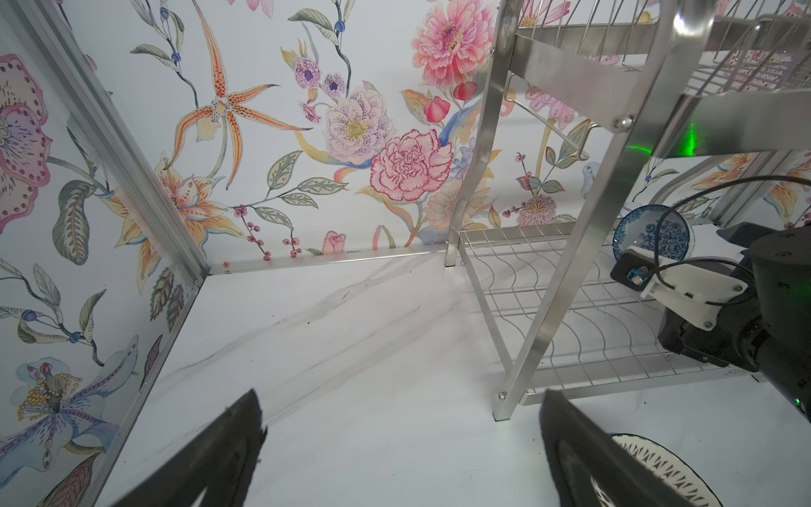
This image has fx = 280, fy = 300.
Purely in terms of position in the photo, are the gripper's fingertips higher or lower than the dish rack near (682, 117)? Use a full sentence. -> The gripper's fingertips are lower in the photo.
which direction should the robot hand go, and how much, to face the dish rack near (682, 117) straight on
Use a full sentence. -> The planar move that aligns the end effector with the dish rack is 14.4 cm to the right and 7.8 cm up.
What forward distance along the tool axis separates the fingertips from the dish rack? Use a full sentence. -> The along-axis distance from the fingertips to the dish rack works out to 9.2 cm.
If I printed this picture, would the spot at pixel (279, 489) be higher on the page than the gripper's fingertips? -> No.
